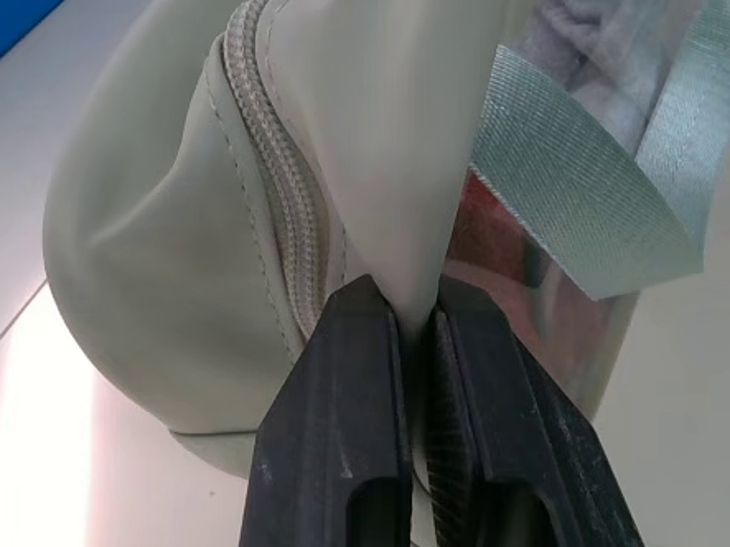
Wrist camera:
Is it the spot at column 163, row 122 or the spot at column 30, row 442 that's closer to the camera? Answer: spot at column 163, row 122
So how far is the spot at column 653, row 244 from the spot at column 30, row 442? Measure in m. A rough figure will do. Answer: 0.23
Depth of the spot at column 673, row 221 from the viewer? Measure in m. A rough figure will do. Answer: 0.12
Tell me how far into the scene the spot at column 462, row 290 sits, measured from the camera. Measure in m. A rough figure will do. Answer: 0.09
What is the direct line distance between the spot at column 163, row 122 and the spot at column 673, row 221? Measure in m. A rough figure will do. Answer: 0.10
